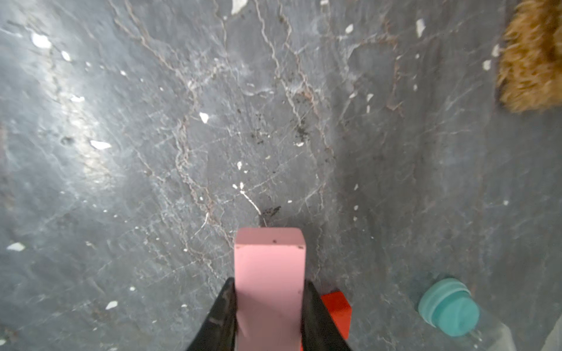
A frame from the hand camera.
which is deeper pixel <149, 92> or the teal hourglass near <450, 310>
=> teal hourglass near <450, 310>
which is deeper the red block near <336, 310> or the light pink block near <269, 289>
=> red block
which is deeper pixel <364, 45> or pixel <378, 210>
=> pixel <378, 210>
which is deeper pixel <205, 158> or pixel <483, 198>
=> pixel <483, 198>
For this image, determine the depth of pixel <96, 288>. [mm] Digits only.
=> 107
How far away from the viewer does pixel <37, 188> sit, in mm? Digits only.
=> 87
